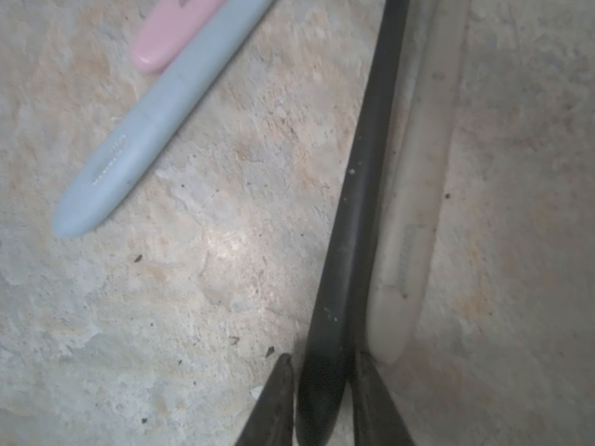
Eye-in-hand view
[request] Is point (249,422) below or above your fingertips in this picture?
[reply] Point (249,422) appears below the fingertips in the picture.
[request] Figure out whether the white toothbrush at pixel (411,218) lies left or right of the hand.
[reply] Right.
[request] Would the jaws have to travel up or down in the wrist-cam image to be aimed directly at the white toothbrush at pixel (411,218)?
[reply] Shift up, then it points at the white toothbrush at pixel (411,218).
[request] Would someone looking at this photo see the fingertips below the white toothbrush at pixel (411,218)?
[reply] Yes.
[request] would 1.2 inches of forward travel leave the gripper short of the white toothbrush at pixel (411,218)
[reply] No
